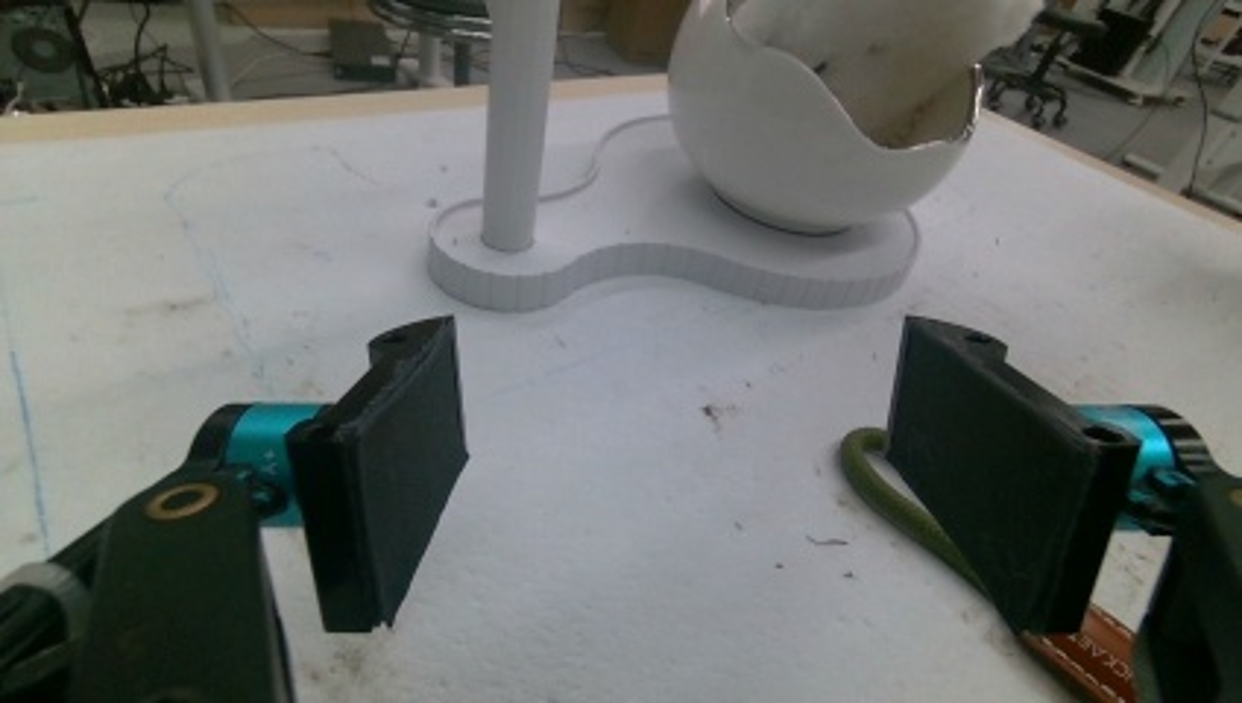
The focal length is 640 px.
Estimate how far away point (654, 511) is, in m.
0.183
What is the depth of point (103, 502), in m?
0.154
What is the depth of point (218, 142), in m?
0.288
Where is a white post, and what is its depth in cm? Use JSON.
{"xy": [505, 224], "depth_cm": 23.6}
